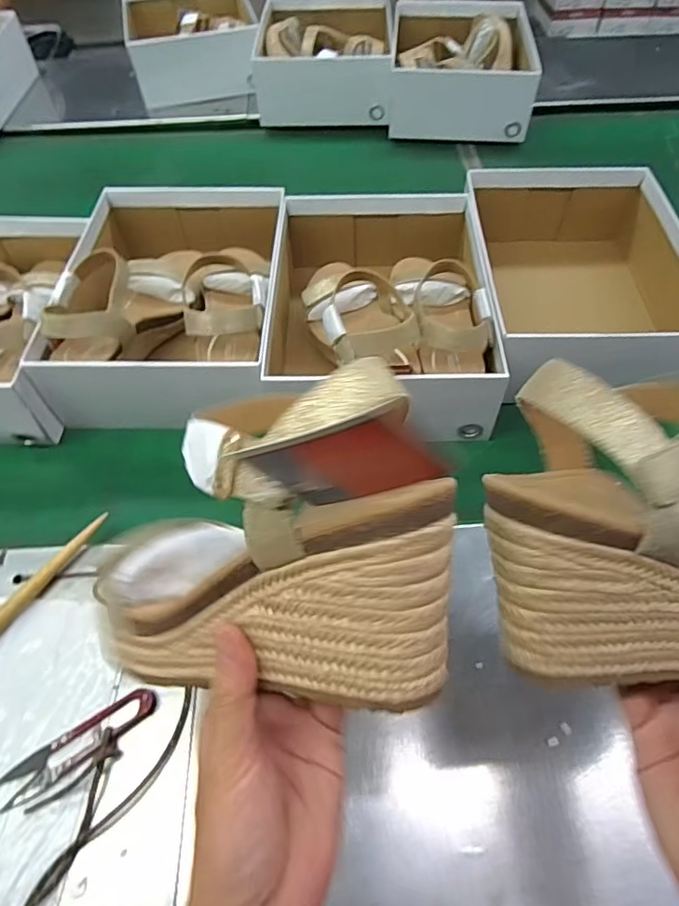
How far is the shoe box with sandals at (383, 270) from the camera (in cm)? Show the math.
Opposite edges: (437, 193), (437, 442)
True span ≈ 28.8 cm
Span in the image = 442 − 193 = 249 px
Focal length ≈ 550 px
Depth = focal length × true span / span in the image = 550 × 28.8 / 249 = 63.6 cm
